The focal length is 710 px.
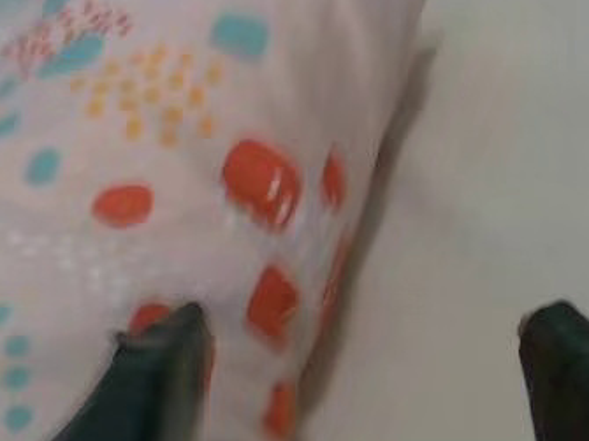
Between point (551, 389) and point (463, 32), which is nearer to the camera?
point (551, 389)

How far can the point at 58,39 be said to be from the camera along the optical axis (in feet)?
0.998

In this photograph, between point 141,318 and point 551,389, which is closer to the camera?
point 551,389

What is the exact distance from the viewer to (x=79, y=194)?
0.239m

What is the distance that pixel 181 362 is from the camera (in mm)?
90

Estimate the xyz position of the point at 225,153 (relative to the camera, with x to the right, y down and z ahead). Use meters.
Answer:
(-0.026, -0.025, 0.268)

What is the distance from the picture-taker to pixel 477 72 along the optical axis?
1.342 feet

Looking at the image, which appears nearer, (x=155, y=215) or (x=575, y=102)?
(x=155, y=215)

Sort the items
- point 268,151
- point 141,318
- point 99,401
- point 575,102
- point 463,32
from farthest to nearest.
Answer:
point 463,32 > point 575,102 > point 268,151 > point 141,318 > point 99,401

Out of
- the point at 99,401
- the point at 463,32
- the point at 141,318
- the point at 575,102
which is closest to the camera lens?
the point at 99,401

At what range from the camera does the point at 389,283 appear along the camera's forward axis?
30.4cm

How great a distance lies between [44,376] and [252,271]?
85mm

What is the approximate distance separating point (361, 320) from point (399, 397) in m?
0.046

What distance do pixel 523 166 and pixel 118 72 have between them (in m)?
0.181

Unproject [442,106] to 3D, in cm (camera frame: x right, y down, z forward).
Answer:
(8.2, -6.3, 39.8)

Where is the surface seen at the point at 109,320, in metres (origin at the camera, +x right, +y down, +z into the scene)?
(-0.054, 0.030, 0.210)

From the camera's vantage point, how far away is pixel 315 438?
0.857 feet

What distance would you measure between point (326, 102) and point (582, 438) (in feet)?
0.822

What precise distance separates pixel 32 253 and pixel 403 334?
141mm

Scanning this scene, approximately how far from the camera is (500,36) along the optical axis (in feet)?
1.412

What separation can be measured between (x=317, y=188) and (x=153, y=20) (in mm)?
98

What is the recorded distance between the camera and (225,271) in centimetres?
24.5

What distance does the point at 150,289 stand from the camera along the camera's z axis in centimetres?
22.3
